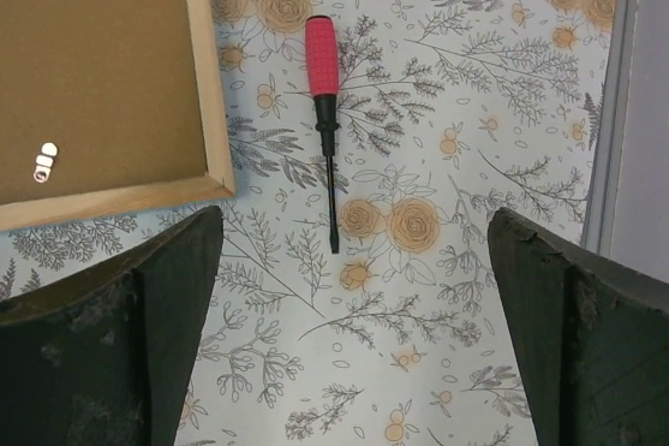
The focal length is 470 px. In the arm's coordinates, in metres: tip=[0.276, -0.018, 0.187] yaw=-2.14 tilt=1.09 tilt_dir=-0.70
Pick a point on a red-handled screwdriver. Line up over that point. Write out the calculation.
Red-handled screwdriver: pixel (318, 30)
Where the gripper would land: (292, 238)
Offset right in the image ≈ 0.013 m
Offset up in the image ≈ 0.138 m
Image right, in the arm's axes = (cos(yaw), sin(yaw)) = (cos(-2.14), sin(-2.14)) = (-0.539, -0.842)
Image up, in the arm's axes = (-sin(yaw), cos(yaw)) = (0.842, -0.539)
Move = offset right · image right + offset up · image up = 0.013 · (-0.539, -0.842) + 0.138 · (0.842, -0.539) = (0.109, -0.085) m
Target = tip + move = (0.276, -0.018) + (0.109, -0.085) = (0.385, -0.103) m
Length of the move = √(0.109² + (-0.085)²) = 0.138 m
Lined up to begin with (within 0.02 m)? 0.138 ≥ 0.02, so no
